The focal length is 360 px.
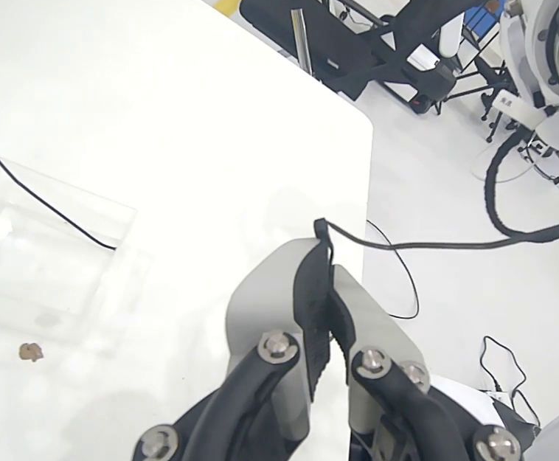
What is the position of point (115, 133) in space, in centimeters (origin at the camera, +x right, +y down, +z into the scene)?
(-15.7, -9.2, 36.6)

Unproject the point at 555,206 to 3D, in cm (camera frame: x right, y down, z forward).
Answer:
(248.8, -23.9, 290.4)

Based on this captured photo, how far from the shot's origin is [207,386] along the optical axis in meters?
0.255

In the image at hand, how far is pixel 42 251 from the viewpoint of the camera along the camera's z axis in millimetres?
271

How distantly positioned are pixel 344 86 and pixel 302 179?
840 millimetres

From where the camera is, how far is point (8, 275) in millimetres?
251

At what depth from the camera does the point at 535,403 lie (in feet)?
4.720

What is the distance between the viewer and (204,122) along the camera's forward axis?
1.433 feet

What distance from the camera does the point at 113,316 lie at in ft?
0.857

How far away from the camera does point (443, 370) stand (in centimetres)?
134.6

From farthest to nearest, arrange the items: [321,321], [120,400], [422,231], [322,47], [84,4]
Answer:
[422,231] > [322,47] > [84,4] > [120,400] > [321,321]

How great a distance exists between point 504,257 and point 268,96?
2.104 m

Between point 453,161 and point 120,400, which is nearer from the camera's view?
point 120,400

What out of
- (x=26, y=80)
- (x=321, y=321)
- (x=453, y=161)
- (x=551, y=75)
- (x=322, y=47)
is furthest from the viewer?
(x=453, y=161)

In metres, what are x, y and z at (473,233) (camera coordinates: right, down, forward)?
(1.198, 0.012, 2.061)

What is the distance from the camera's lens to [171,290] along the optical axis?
29.2 cm

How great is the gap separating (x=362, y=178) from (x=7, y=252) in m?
0.423

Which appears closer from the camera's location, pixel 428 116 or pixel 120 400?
pixel 120 400

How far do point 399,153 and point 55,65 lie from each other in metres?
2.104

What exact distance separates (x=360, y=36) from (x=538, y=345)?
177.0 centimetres

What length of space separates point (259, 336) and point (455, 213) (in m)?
2.293

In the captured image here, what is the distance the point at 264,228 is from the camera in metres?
0.376

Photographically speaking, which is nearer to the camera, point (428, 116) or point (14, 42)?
point (14, 42)
